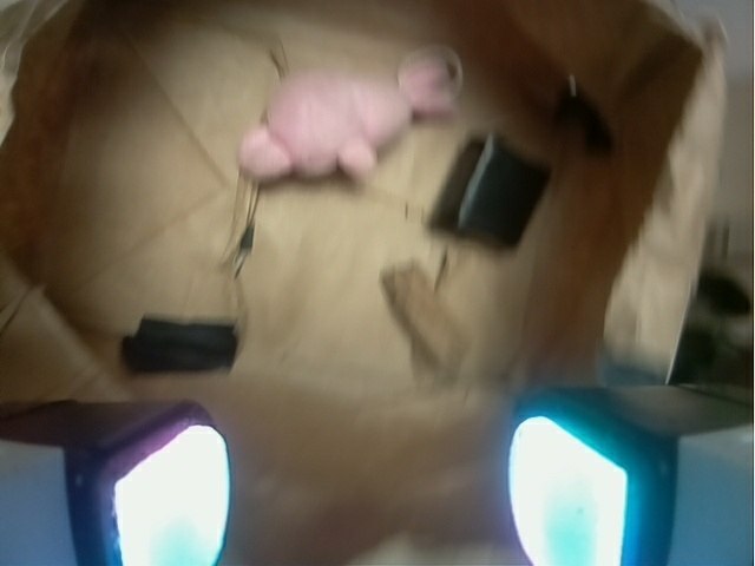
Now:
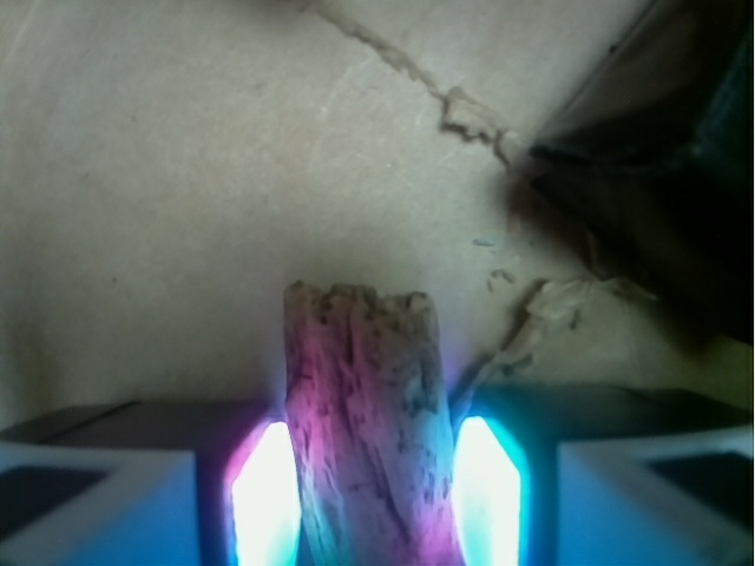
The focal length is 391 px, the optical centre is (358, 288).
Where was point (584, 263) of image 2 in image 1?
[455, 242]
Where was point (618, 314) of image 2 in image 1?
[469, 254]
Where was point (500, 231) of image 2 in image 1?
[429, 239]
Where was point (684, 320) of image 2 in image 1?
[491, 250]
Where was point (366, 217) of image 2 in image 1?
[392, 245]
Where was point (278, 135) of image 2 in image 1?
[363, 229]
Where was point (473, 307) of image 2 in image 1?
[427, 263]
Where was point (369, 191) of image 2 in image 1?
[391, 238]
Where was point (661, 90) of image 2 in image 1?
[452, 207]
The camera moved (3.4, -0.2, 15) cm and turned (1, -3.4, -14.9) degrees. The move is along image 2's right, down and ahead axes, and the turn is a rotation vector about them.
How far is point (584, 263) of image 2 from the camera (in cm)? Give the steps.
Match in image 1: (455, 242)
Lens distortion: small
With the camera's turn undone = (455, 242) rotated by (-1, 3.4, 14.9) degrees = (488, 278)
Parallax in x = 488 − 584 = -96 px
Pixels from centre = 488 − 358 = 130 px
Depth = (focal length × move right − pixels from centre × move ahead) ÷ parallax = (391 × 3.4 − 130 × 15) ÷ (-96) = (1329.4 − 1950) ÷ (-96) = -620.6 ÷ (-96) = 6.5 cm
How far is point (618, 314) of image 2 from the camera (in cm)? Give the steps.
Match in image 1: (469, 254)
Lens distortion: too large to triangulate
Depth ≈ 6.2 cm
